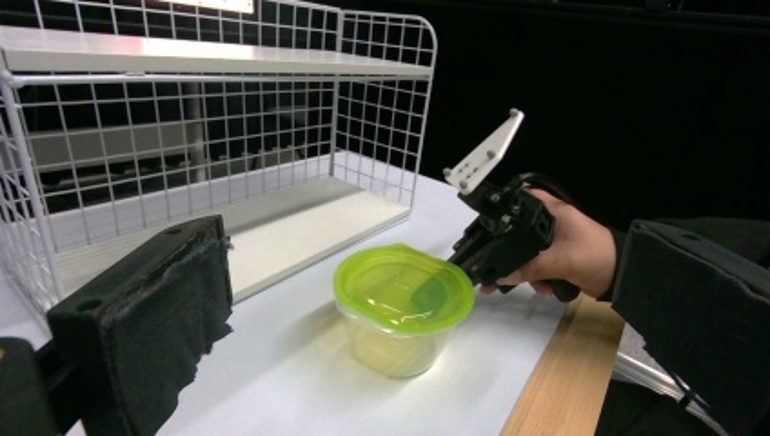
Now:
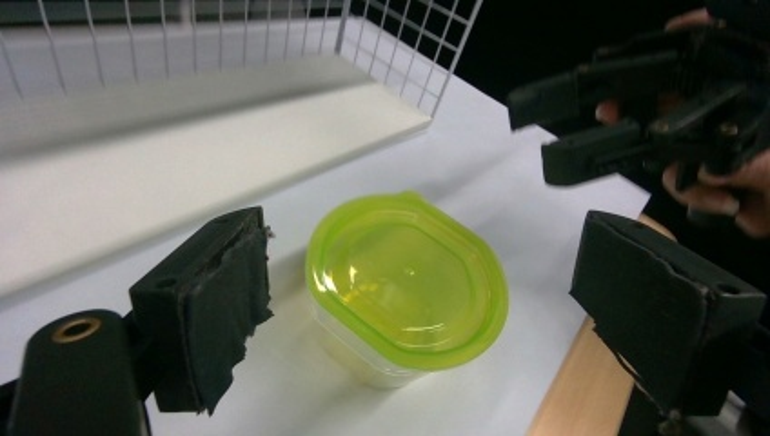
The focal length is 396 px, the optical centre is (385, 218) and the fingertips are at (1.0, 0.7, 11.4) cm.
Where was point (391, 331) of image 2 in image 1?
[397, 317]
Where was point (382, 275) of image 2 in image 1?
[386, 292]
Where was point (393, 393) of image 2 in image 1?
[412, 380]
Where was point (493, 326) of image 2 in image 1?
[466, 305]
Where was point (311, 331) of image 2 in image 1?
[345, 348]
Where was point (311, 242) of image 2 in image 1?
[333, 281]
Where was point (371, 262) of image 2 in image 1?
[377, 286]
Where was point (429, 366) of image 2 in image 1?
[428, 330]
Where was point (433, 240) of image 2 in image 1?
[418, 269]
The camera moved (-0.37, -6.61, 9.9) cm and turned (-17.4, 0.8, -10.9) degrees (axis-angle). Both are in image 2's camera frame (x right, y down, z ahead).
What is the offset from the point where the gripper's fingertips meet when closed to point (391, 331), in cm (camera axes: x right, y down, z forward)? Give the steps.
Same point in image 1: (397, 317)
Lens distortion: small
Without the rotation = (397, 317) rotated by (17.4, -0.8, 10.9) degrees = (384, 195)
Parallax in y = 195 − 331 = -136 px
Pixels from centre = 195 − 218 = -23 px
Depth = (focal length × move down − pixels from centre × move ahead) / parallax = (396 × (-6.61) − (-23) × 9.9) / (-136) = (-2617.56 − (-227.7)) / (-136) = -2389.86 / (-136) = 17.6 cm
Right of the camera = (x − centre x) × depth / focal length = (391 − 385) × 17.6 / 396 = 0.3 cm
Down from the camera = (y − centre y) × depth / focal length = (331 − 218) × 17.6 / 396 = 5.0 cm
Offset = (right, down, depth) − fingertips = (0.3, 5.0, 17.6) − (1.0, 0.7, 11.4) = (-0.7, 4.3, 6.2) cm
If I closed now, would that point be between the fingertips? no
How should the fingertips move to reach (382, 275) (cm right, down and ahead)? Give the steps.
Same point in image 1: (386, 292)
Lens distortion: small
Without the rotation = (386, 292) rotated by (17.4, -0.8, 10.9) degrees = (378, 170)
Parallax in y = 170 − 275 = -105 px
Pixels from centre = 170 − 218 = -48 px
Depth = (focal length × move down − pixels from centre × move ahead) / parallax = (396 × (-6.61) − (-48) × 9.9) / (-105) = (-2617.56 − (-475.2)) / (-105) = -2142.36 / (-105) = 20.4 cm
Right of the camera = (x − centre x) × depth / focal length = (382 − 385) × 20.4 / 396 = -0.2 cm
Down from the camera = (y − centre y) × depth / focal length = (275 − 218) × 20.4 / 396 = 2.9 cm
Offset = (right, down, depth) − fingertips = (-0.2, 2.9, 20.4) − (1.0, 0.7, 11.4) = (-1.2, 2.2, 9.0) cm
If I closed now, would that point be between the fingertips? no
